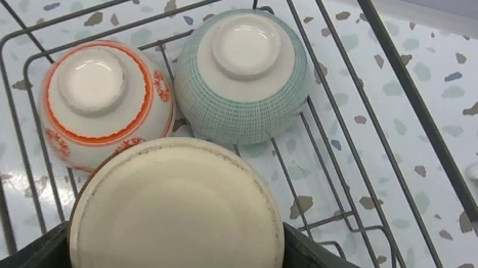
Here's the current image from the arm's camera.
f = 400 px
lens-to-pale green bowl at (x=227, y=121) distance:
29.9 cm
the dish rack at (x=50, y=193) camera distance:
35.3 cm
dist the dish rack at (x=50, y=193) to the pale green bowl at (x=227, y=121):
16.7 cm
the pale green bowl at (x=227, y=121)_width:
9.8 cm
